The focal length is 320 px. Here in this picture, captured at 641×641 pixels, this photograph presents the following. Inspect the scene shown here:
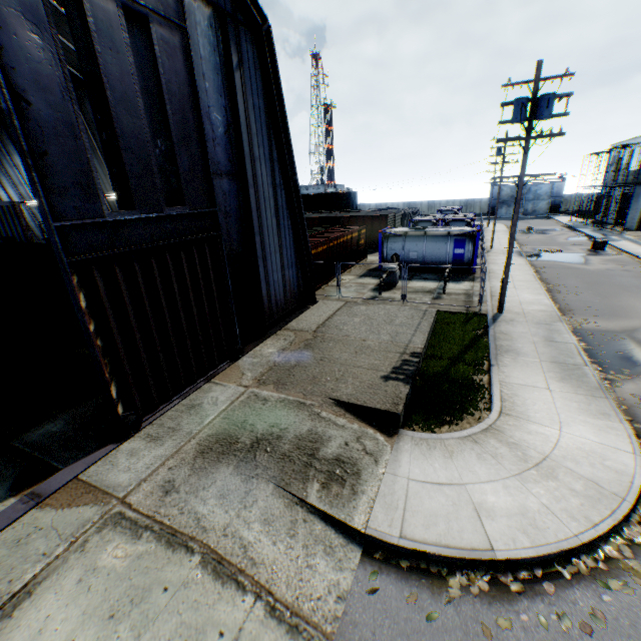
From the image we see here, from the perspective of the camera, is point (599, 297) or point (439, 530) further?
point (599, 297)

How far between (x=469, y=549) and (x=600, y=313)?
15.0m

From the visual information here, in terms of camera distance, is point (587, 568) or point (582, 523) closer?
point (587, 568)

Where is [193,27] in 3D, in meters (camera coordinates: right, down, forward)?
(-3.45, -7.98, 8.73)

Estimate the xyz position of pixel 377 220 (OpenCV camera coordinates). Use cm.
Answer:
(595, -1047, 3369)

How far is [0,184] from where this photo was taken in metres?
22.6

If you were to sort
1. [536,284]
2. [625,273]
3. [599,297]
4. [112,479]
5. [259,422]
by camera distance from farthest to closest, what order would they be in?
[625,273] > [536,284] > [599,297] > [259,422] > [112,479]

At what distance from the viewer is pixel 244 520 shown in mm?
5777

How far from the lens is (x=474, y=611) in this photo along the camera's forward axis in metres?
4.86

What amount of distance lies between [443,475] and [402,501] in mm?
1183

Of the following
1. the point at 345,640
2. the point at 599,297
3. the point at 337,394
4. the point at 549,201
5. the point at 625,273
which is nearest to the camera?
the point at 345,640

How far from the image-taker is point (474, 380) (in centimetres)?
1045

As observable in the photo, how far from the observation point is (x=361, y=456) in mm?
7410

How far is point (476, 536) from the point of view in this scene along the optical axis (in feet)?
18.7

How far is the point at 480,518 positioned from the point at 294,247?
39.9 feet

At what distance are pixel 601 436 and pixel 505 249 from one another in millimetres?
26462

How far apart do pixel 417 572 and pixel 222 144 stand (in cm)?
1187

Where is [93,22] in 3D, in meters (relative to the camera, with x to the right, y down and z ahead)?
(-4.54, -5.96, 6.41)

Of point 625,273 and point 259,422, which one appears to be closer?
point 259,422

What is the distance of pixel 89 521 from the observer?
19.2 ft

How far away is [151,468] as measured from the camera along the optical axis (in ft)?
22.8

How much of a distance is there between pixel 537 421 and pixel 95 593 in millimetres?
9785

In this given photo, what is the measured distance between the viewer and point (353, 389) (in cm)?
932
